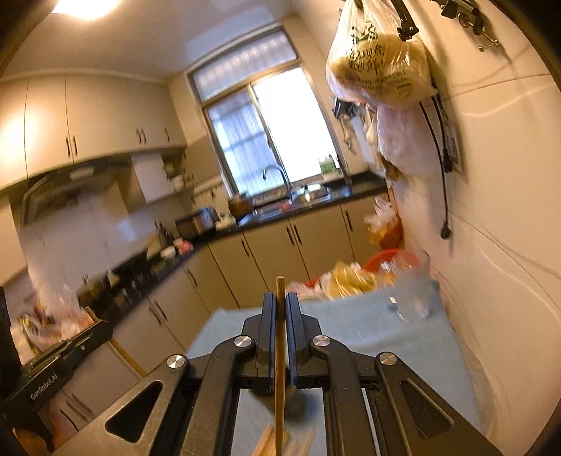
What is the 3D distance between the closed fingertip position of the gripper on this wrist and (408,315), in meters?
0.419

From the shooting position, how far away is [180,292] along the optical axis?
131.5 centimetres

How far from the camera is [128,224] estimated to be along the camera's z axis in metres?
1.534

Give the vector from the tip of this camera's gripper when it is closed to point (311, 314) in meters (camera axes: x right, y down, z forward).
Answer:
(0.093, 0.160, 0.427)

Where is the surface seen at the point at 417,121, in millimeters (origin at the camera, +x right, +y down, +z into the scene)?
(370, -317, 410)

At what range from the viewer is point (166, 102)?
167.1 centimetres

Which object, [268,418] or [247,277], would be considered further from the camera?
[247,277]

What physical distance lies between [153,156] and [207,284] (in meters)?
1.215

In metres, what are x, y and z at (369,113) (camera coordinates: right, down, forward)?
(0.383, -0.528, 0.711)

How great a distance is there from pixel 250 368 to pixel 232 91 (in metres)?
2.337

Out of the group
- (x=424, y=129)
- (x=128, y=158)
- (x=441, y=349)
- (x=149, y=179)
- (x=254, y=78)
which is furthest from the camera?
(x=254, y=78)

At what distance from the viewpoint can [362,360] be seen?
65 mm

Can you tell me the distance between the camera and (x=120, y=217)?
1.468 meters

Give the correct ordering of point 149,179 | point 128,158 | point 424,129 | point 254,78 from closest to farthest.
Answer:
1. point 424,129
2. point 128,158
3. point 149,179
4. point 254,78

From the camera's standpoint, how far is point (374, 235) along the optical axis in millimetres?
1149

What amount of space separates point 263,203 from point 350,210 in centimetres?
93.6

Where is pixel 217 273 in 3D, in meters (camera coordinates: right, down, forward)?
(-0.494, 0.263, 1.759)

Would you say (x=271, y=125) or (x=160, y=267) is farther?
(x=271, y=125)

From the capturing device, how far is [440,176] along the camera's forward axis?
1.408 feet

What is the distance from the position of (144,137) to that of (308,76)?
1.504 m

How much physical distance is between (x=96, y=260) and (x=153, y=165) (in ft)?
3.032

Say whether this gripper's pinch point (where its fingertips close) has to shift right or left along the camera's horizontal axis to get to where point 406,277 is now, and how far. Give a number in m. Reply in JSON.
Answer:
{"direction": "right", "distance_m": 0.254}

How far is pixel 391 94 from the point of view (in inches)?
12.88

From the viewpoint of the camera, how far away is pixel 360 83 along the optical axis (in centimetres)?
34.5

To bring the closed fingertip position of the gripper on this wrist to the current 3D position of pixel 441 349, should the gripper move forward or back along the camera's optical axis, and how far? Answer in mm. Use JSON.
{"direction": "forward", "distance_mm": 158}

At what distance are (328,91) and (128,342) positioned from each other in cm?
230.2
